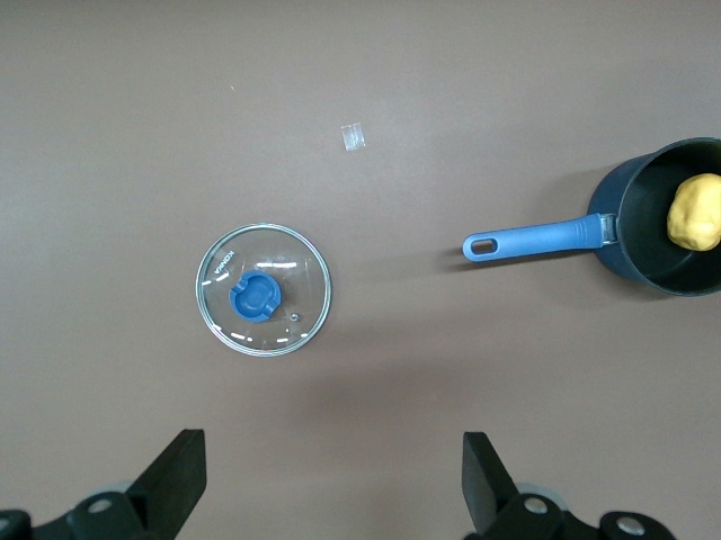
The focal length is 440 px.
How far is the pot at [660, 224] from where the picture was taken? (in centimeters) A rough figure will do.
The pot at [660, 224] sits about 54 cm away.
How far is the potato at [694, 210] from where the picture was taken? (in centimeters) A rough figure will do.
The potato at [694, 210] sits about 49 cm away.
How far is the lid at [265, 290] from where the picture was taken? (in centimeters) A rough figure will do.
The lid at [265, 290] sits about 52 cm away.
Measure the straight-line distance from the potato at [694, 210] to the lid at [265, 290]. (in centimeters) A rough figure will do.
My estimate is 50 cm.
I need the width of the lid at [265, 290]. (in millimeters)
Around 172 mm, I'd say.
